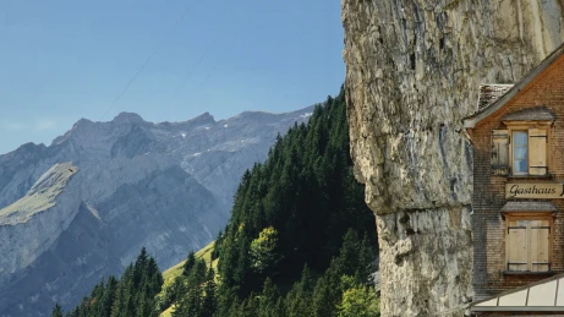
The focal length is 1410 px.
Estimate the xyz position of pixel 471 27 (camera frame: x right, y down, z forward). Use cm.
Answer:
(944, -653, 7084)

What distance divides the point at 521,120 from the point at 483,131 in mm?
1217

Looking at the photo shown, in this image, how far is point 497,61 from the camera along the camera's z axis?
69899 mm

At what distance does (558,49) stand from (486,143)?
11.9 ft

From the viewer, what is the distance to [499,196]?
44.0 m

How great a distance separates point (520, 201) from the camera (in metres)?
44.0

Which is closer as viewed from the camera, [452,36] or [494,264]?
[494,264]

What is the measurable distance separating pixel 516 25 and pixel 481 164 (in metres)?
26.2

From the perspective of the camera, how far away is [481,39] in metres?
70.5

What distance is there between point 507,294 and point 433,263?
40.0 meters

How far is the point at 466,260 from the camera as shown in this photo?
7528cm

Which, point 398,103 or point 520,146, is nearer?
point 520,146

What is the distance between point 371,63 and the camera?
258 ft

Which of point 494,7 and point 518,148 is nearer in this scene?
point 518,148

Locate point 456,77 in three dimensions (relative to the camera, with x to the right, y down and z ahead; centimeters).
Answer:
(891, -412, 7243)

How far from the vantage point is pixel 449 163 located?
75.4 m

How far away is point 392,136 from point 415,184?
3.10 meters

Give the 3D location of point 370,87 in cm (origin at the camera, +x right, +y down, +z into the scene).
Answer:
(496, -401, 7983)

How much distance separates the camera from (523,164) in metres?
44.1

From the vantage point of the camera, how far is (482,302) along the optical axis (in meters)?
37.7

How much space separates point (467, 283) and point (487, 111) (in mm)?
31676
